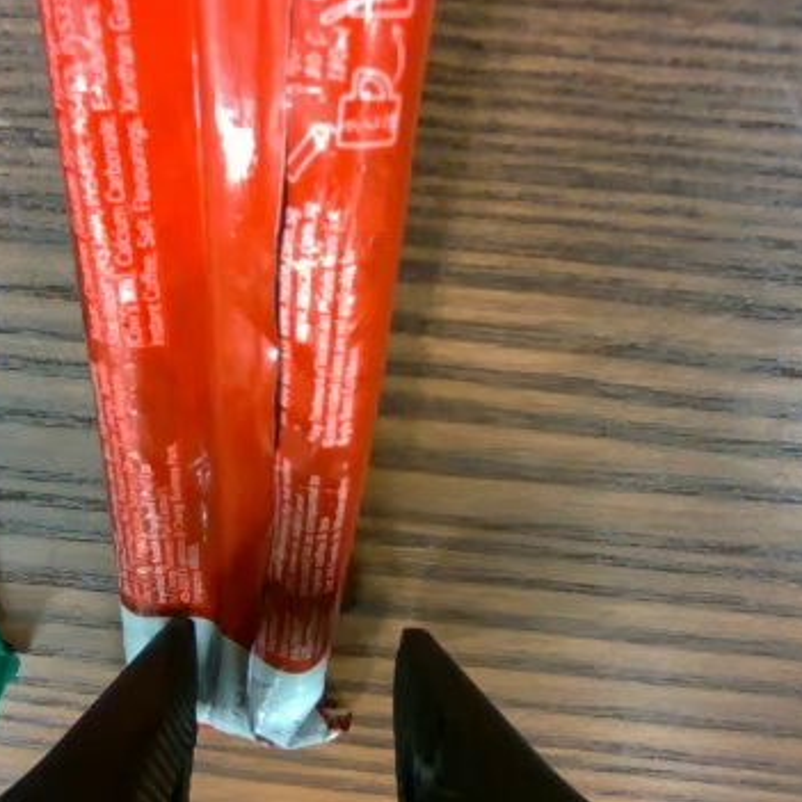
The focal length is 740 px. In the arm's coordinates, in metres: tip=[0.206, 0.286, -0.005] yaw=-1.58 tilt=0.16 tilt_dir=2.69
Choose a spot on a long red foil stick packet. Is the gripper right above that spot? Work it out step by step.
Long red foil stick packet: pixel (238, 85)
Where the gripper would land: (292, 663)
Error right in the picture ≈ -0.005 m
Error up in the picture ≈ 0.070 m
Picture right, in the arm's axes = (cos(yaw), sin(yaw)) = (cos(-1.58), sin(-1.58)) = (-0.009, -1.000)
Picture up, in the arm's axes = (-sin(yaw), cos(yaw)) = (1.000, -0.009)
Move = error right × picture right + error up × picture up = -0.005 × (-0.009, -1.000) + 0.070 × (1.000, -0.009) = (0.070, 0.004) m
New position = tip + move = (0.206, 0.286) + (0.070, 0.004) = (0.276, 0.290) m
Distance to move = √(0.070² + 0.004²) = 0.070 m
Lined up (within 0.02 m)? 0.070 ≥ 0.02, so no
